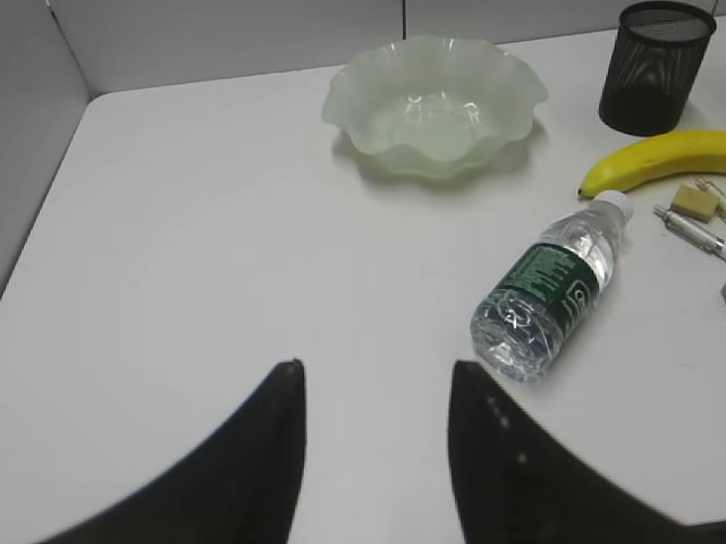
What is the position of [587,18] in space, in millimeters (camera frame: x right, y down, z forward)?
(276, -286, 694)

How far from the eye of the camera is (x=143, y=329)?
0.444 metres

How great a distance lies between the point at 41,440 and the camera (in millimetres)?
386

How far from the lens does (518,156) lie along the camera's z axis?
1.810 ft

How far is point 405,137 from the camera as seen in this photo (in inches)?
23.23

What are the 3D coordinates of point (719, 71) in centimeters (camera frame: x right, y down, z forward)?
(39.5, -19.9, 62.4)

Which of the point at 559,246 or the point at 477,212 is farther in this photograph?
the point at 477,212

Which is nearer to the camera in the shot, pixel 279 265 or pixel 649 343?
pixel 649 343

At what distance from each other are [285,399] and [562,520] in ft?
0.161

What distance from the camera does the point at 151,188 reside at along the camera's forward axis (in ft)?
1.854

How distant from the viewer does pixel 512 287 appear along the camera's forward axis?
0.375m

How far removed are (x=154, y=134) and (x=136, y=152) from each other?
0.112 feet

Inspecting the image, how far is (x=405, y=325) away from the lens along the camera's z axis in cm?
42.7

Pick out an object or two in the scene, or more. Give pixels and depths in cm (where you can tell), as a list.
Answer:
- water bottle [550, 299]
- plate [437, 102]: 62.0 cm
- pen holder [652, 62]: 50.6 cm

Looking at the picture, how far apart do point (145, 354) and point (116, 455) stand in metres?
0.078

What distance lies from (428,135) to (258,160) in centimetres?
18.0

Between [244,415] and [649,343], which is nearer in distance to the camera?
[244,415]

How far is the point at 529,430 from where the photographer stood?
0.089 m
